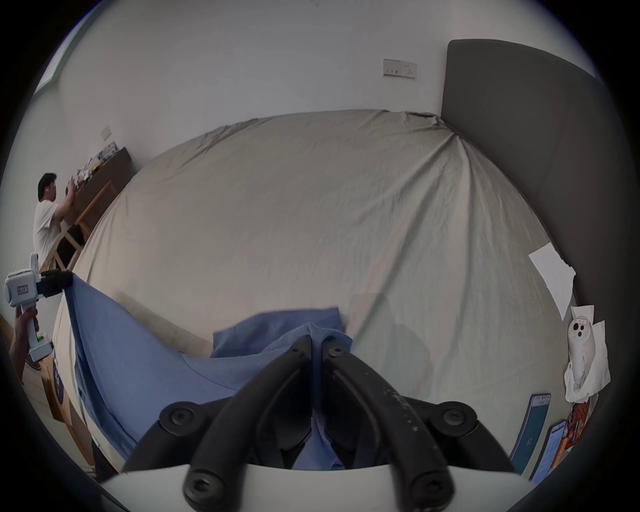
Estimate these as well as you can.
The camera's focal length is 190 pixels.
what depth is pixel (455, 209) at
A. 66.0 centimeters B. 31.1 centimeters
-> B
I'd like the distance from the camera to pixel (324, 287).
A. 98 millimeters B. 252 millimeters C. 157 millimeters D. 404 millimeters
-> B
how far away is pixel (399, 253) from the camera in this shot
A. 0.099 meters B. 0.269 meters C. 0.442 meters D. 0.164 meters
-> B
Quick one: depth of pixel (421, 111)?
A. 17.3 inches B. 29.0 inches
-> B
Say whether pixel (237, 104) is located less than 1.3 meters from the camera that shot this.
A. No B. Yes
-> B
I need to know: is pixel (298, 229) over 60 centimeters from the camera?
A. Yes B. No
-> B
